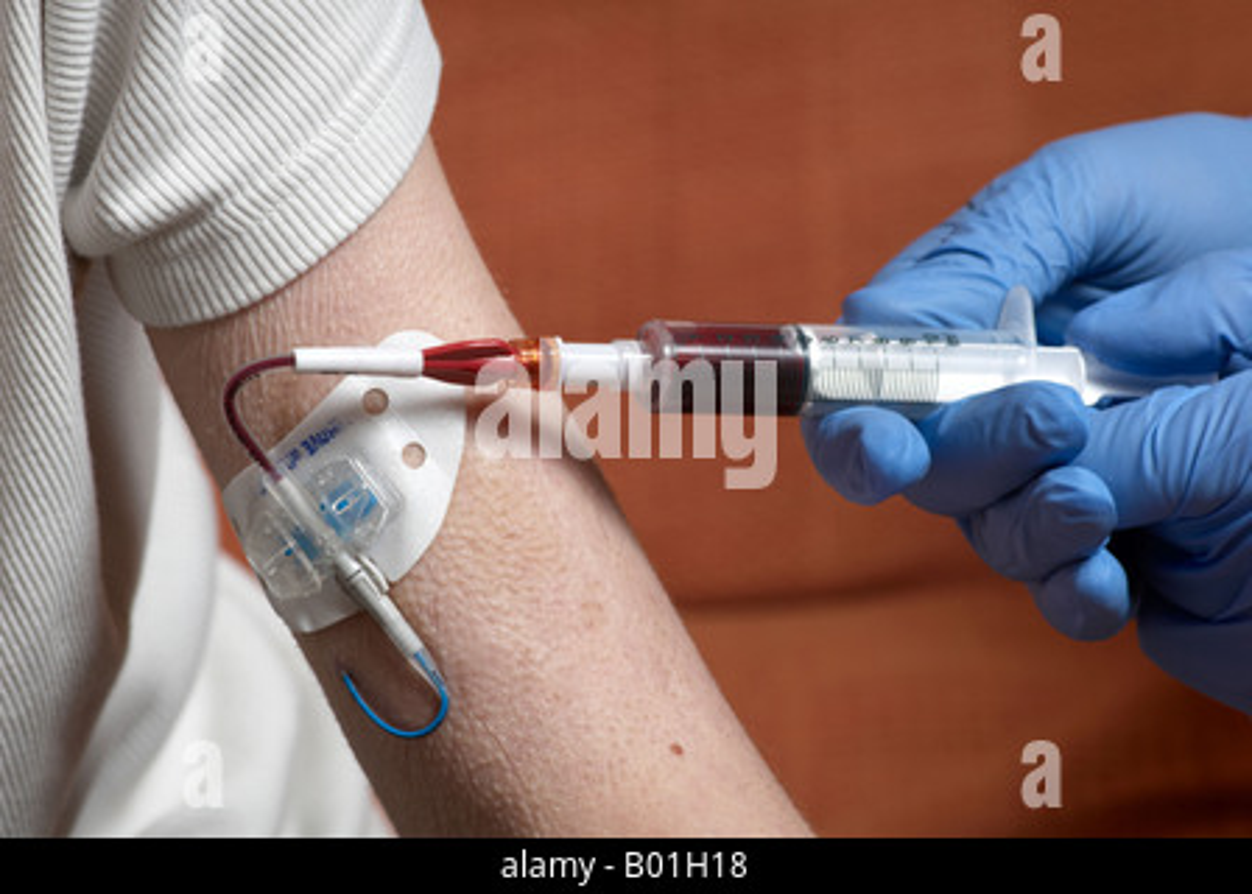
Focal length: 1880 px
please estimate depth for point [26, 663]
Give it in m.
Answer:
About 0.385 meters.
Estimate the distance from the camera to the white securing tape at pixel [356, 481]. Give it in m.
Answer:
About 0.353 meters.
If you measured straight from point [462, 428] to the white securing tape at pixel [356, 481] with a ruler, what would you get in m?
Answer:
About 0.023 meters.
Estimate the camera's range to point [462, 428]. Give it in m.
Answer:
About 0.360 meters.
